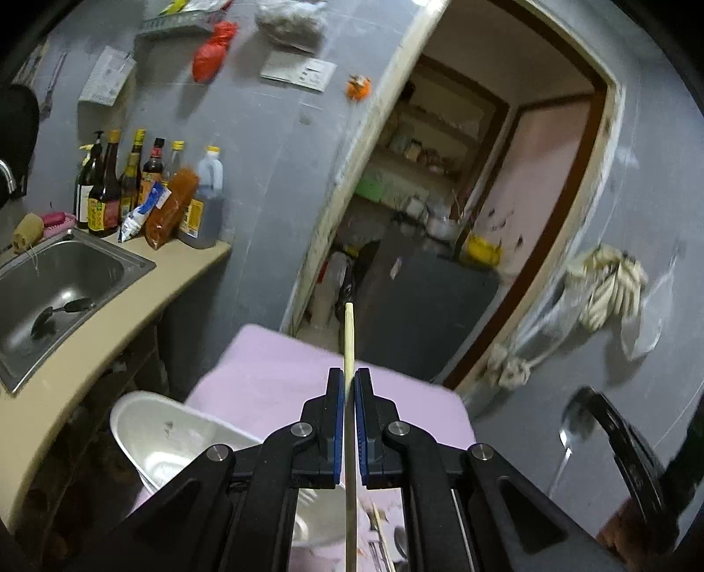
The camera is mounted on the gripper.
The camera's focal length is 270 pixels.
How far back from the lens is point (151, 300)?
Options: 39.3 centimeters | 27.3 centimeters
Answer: 39.3 centimeters
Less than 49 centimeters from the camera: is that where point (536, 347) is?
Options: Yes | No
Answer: No
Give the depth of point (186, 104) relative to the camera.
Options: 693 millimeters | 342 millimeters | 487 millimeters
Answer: 487 millimeters
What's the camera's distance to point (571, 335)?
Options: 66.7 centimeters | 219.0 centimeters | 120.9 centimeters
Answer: 66.7 centimeters
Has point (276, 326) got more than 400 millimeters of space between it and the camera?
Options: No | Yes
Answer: Yes
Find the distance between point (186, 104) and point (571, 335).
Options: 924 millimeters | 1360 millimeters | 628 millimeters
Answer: 1360 millimeters
